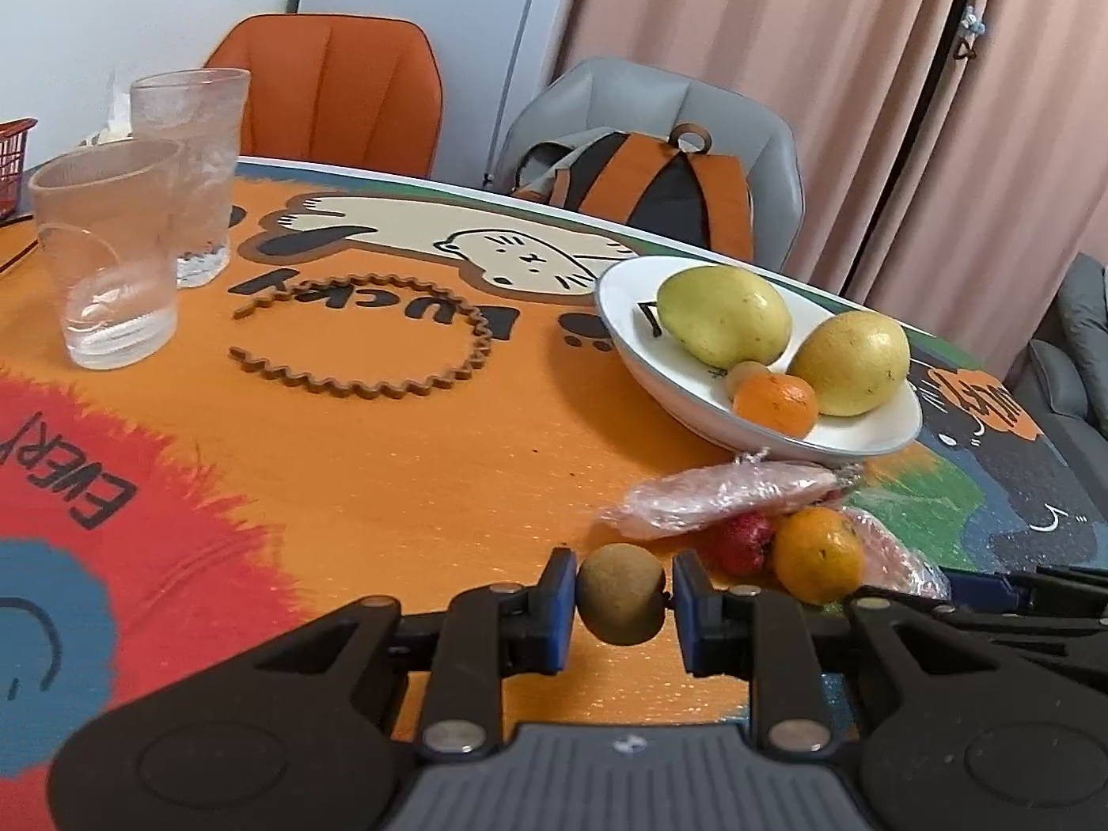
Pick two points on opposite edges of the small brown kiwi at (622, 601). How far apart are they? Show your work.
True span ~ 2.5 cm
Edges: (622, 543), (622, 646)
Span in the image = 646 - 543 = 103 px
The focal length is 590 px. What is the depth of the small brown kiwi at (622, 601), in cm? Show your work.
Depth = focal length * true span / span in the image = 590 * 2.5 / 103 = 14.3 cm
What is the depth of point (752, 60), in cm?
132.1
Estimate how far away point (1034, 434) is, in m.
0.479
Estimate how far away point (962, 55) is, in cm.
121.4
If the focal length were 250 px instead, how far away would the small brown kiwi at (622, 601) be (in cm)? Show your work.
Depth = focal length * true span / span in the image = 250 * 2.5 / 103 = 6.1 cm
